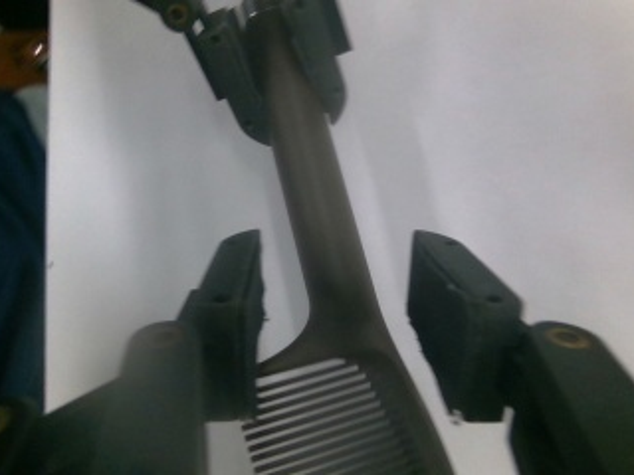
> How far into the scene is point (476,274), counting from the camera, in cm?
About 8.0 cm.
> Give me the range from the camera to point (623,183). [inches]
About 6.6 in.
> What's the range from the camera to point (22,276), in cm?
About 26.4 cm.
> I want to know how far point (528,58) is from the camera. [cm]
About 17.7 cm.
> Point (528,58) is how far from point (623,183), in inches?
About 2.4 in.
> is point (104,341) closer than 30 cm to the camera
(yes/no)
Yes.
